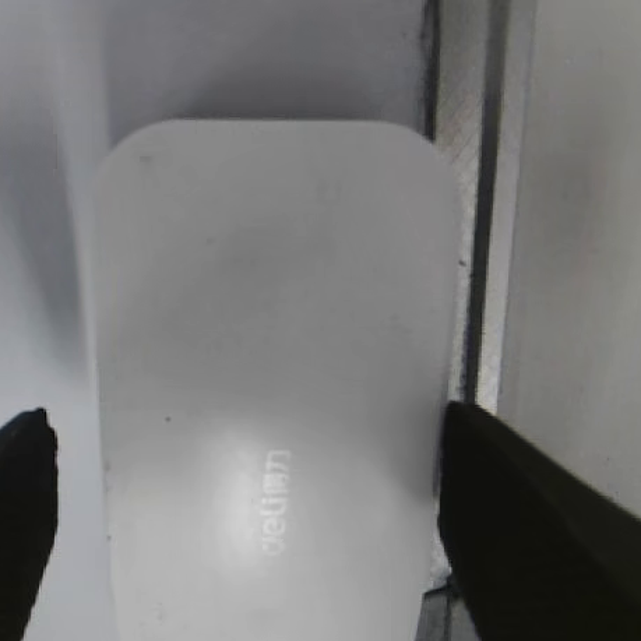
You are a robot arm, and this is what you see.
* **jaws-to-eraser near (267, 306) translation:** right: 0.4cm, up: 2.3cm, forward: 1.1cm
